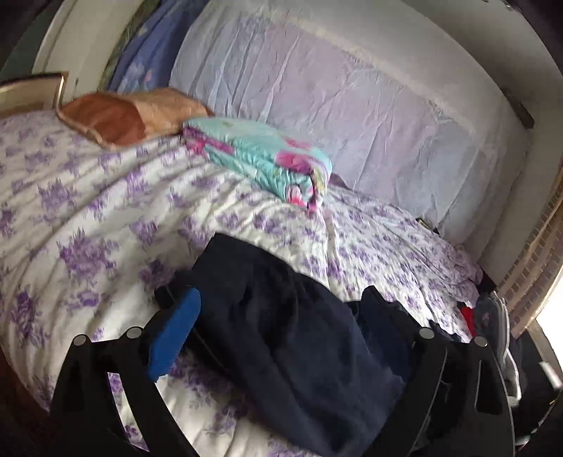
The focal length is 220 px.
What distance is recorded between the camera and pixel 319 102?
76.6 cm

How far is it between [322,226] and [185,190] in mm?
328

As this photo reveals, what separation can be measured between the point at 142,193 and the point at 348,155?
804mm

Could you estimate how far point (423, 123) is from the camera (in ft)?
2.33

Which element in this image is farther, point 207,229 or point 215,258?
point 207,229

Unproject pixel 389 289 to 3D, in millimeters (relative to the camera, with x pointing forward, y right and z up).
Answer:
(443, 253, -135)

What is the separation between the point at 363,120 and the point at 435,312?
764 millimetres

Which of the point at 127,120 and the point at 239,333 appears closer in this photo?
the point at 239,333

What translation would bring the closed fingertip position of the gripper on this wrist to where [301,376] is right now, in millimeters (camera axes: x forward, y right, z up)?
(29, 20, -94)

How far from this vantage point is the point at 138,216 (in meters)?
0.24

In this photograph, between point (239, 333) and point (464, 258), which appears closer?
point (239, 333)

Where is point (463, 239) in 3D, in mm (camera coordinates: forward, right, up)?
(829, 961, -47)

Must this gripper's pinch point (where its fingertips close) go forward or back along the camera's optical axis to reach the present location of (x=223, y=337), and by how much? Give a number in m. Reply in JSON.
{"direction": "forward", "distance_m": 0.025}

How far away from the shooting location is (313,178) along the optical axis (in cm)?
52.0

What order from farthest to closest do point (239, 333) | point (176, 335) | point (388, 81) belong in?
1. point (388, 81)
2. point (239, 333)
3. point (176, 335)

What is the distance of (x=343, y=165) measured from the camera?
2.890ft

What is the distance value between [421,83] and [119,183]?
3.674ft

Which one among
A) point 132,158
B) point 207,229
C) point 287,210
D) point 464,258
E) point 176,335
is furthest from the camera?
point 464,258

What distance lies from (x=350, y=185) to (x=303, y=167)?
0.47 m

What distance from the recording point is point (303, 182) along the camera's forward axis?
527mm

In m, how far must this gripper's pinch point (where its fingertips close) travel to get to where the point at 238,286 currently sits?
0.09

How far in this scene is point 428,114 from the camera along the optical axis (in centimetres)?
68.7

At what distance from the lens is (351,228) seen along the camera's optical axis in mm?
674

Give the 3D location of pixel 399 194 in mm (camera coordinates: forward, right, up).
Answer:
(838, 524, 158)

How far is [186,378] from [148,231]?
0.583 feet

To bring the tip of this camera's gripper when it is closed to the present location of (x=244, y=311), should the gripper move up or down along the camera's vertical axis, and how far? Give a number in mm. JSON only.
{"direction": "down", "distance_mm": 39}

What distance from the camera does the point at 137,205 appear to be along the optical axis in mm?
255
